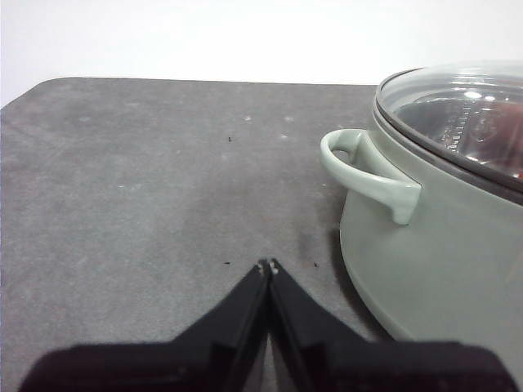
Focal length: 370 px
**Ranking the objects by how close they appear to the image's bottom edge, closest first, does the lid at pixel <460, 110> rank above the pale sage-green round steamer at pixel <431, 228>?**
no

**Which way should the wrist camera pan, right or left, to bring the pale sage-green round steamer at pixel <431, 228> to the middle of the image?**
right

